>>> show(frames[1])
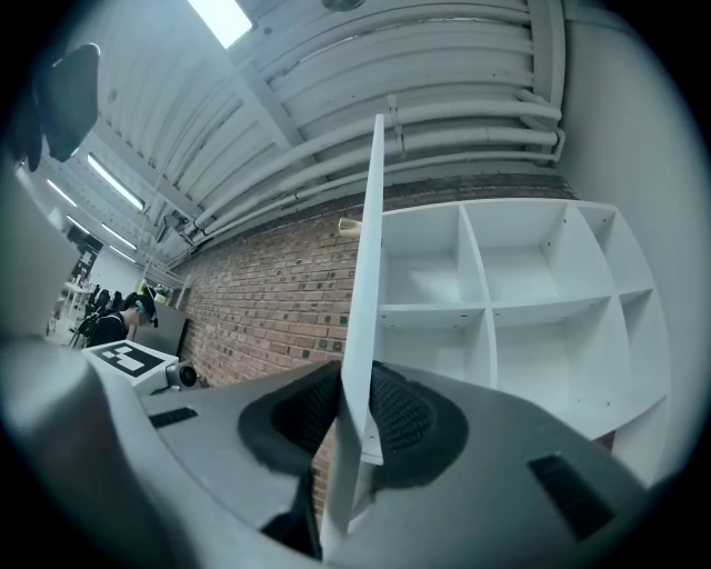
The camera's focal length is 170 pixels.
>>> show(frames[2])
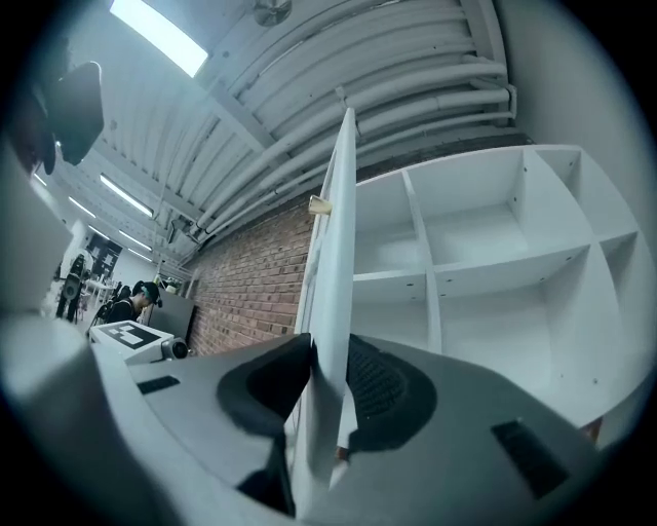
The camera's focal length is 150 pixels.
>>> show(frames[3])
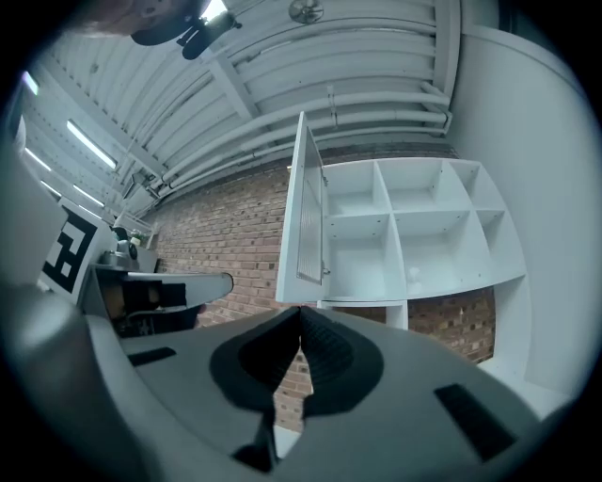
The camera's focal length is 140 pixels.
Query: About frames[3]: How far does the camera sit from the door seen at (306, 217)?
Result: around 13.3 inches
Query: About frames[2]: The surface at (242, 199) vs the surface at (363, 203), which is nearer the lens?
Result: the surface at (363, 203)
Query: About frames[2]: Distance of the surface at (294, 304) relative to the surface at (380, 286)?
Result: around 22.3 inches
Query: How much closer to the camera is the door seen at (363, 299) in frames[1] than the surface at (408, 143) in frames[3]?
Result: 33.6 inches
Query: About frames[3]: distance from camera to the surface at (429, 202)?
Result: around 26.1 inches
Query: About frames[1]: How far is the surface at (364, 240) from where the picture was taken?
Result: around 4.8 inches
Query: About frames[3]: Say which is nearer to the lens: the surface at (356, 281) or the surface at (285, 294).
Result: the surface at (285, 294)
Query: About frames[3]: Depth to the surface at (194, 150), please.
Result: around 58.5 inches
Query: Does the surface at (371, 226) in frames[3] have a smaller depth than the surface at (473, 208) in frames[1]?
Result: no
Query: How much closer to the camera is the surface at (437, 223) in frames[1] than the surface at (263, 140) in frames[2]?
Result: 20.8 inches
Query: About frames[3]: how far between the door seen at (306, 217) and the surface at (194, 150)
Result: around 86.4 inches
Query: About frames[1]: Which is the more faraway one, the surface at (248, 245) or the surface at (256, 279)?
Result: the surface at (248, 245)
